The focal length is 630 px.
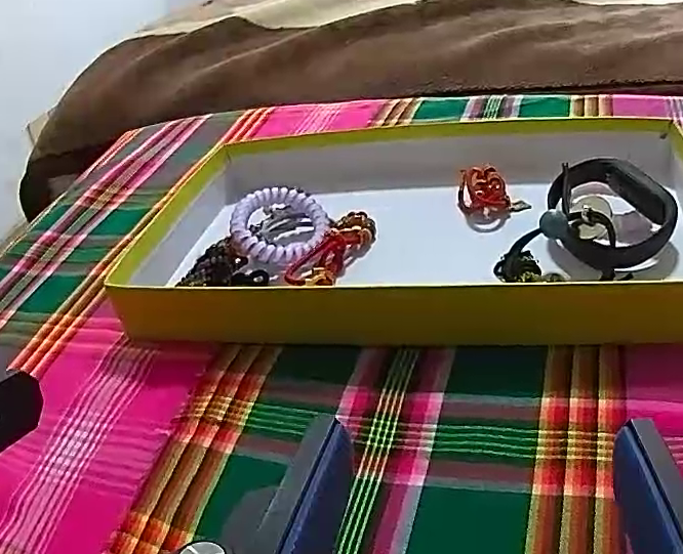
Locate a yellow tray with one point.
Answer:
(420,314)

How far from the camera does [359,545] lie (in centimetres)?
19.2

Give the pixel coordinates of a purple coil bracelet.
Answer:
(276, 217)

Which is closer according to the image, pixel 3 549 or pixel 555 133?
pixel 3 549

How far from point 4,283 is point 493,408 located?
1.101 ft

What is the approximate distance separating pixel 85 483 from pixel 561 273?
228 millimetres

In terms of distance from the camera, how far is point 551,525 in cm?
17.9

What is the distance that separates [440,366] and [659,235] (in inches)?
4.58

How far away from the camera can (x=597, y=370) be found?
8.85 inches

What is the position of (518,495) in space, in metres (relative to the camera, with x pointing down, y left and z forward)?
(0.072, -0.056, 0.192)

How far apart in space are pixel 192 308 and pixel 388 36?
665 millimetres

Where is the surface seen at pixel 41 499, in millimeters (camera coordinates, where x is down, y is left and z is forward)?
(91, 131, 234)

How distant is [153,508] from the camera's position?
8.69 inches

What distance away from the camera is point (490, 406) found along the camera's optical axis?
0.225m

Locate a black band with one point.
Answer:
[614,217]

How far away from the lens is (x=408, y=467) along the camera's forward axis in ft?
0.697

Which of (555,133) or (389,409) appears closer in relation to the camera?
(389,409)

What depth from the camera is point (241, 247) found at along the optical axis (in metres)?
0.314

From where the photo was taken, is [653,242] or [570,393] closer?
[570,393]

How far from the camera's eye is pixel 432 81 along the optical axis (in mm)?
752
